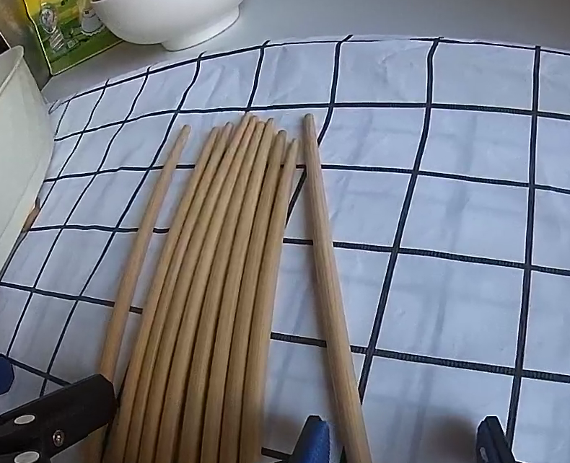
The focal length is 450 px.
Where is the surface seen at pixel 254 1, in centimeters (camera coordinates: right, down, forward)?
(-3.9, -20.4, 35.7)

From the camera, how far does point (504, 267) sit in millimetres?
136

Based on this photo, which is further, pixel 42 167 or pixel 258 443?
pixel 42 167

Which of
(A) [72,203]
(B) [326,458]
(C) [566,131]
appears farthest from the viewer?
(A) [72,203]

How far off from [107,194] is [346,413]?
18.2cm

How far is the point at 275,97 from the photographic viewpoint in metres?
0.227

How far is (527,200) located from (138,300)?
0.527 feet

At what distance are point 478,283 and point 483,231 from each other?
2.2 cm

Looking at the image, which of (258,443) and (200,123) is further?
(200,123)

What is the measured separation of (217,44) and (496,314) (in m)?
0.285

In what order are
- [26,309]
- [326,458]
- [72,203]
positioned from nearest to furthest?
[326,458], [26,309], [72,203]

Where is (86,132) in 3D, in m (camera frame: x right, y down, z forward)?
(-0.144, -0.075, 0.291)

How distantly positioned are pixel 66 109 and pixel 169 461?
29.7 cm

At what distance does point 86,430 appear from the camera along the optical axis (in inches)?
5.22

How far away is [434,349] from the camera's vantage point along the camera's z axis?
128 millimetres

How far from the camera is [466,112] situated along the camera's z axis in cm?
18.0

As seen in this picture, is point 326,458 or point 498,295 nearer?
point 326,458

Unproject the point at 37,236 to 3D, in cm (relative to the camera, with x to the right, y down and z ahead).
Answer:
(-15.5, -0.6, 24.6)

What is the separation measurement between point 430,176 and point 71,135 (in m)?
0.261

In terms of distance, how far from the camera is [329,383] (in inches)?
5.26

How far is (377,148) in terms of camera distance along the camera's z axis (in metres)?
0.188

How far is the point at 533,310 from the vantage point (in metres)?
0.124

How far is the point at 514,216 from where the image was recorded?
147mm
